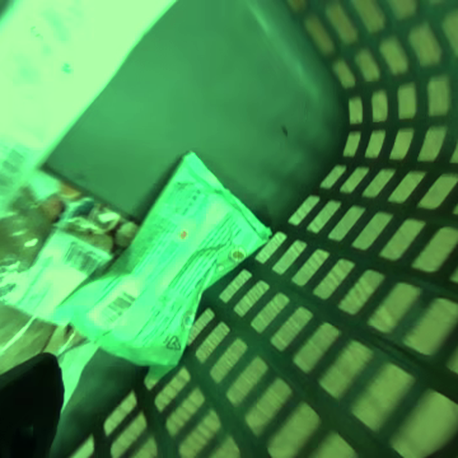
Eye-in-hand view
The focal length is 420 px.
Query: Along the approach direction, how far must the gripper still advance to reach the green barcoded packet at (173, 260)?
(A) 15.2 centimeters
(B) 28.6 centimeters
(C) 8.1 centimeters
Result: A
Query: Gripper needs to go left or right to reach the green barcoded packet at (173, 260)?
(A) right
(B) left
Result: B
